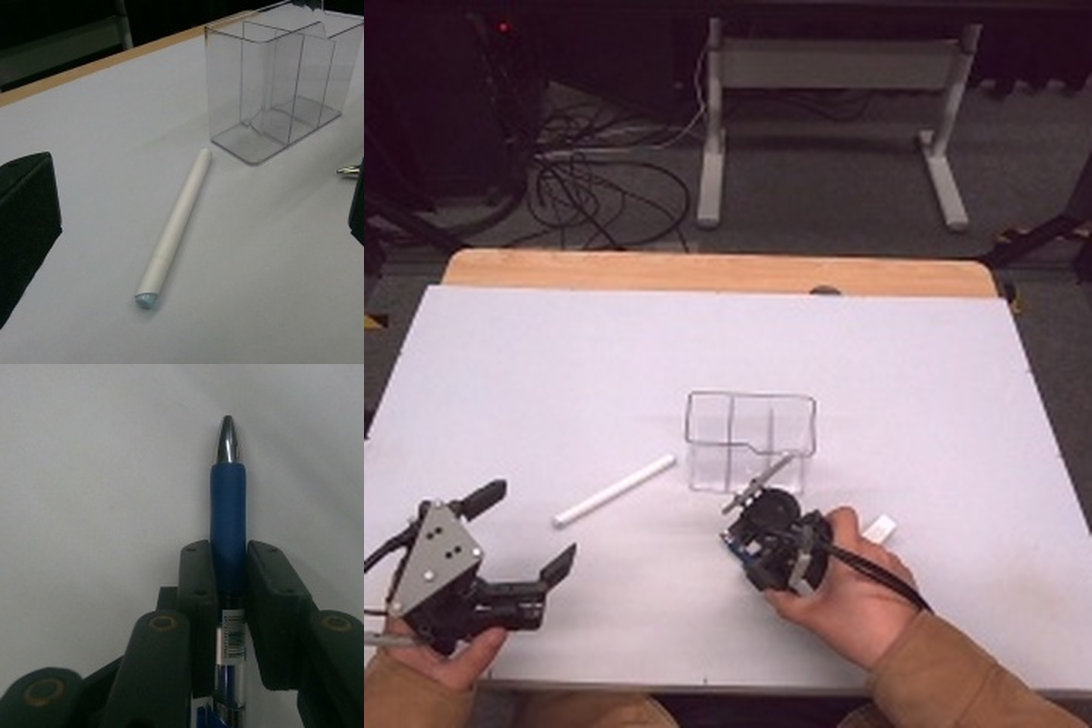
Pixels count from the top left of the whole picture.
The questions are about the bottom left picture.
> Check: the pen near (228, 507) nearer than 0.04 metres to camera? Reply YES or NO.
NO
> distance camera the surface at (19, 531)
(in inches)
4.6 inches
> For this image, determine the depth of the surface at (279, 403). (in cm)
11.4 centimetres
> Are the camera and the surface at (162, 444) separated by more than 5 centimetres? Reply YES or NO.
YES
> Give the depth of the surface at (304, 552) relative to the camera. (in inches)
4.4 inches
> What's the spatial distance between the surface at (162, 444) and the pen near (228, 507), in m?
0.042 metres
